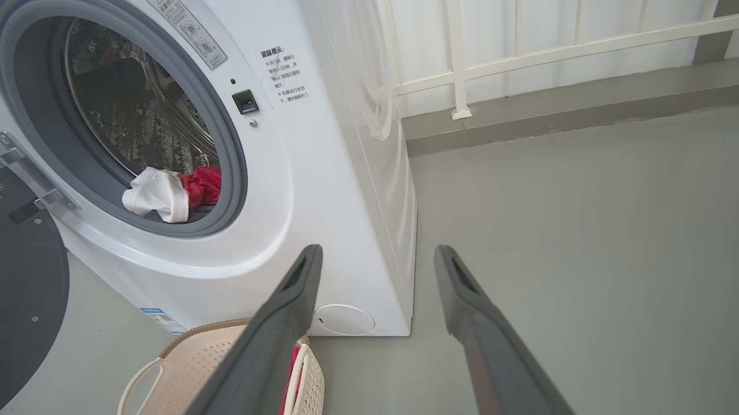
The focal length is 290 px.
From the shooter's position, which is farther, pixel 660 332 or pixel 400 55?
pixel 400 55

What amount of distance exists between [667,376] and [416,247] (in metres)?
0.501

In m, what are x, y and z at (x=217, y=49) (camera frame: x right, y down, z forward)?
(-0.145, -0.176, 0.271)

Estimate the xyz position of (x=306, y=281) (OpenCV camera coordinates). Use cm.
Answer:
(-1.9, 1.6, 9.1)

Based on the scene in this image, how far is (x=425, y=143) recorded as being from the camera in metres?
1.110

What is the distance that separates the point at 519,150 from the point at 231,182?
0.952 meters

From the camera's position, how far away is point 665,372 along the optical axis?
0.398 metres

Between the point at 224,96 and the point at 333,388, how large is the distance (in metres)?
0.496

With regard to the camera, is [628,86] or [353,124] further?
[628,86]

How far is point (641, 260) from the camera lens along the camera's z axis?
0.541m

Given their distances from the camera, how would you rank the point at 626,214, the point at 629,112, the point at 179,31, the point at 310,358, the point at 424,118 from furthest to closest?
the point at 424,118 → the point at 629,112 → the point at 626,214 → the point at 310,358 → the point at 179,31

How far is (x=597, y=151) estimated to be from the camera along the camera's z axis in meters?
0.846

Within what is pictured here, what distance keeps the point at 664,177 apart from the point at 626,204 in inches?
6.18

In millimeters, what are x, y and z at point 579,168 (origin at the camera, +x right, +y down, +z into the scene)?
(614, -181, 808)

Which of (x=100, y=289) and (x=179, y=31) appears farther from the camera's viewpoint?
(x=100, y=289)

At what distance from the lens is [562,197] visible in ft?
2.424

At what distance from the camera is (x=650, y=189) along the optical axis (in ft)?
2.207

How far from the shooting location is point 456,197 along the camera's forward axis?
2.828 feet

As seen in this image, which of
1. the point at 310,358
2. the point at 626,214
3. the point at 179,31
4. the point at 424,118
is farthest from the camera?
the point at 424,118

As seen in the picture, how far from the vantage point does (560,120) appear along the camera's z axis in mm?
969

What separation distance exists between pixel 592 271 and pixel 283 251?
59.3 cm

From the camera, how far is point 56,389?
707 mm

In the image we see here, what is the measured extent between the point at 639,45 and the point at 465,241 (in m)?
0.964
